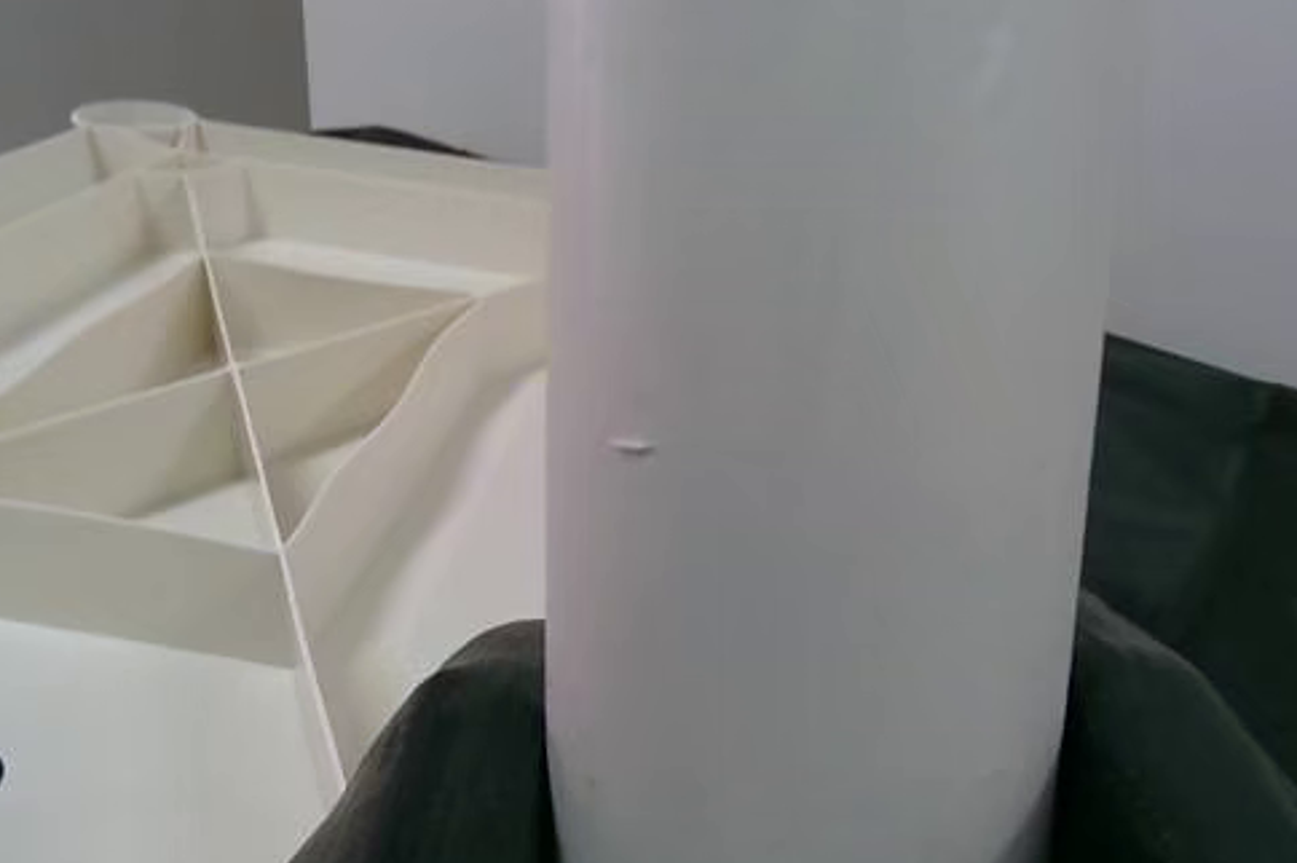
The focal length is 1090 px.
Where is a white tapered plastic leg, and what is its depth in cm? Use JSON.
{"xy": [826, 119], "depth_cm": 5.6}
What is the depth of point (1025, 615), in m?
0.063
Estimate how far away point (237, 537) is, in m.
0.318
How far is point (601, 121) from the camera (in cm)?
6.0
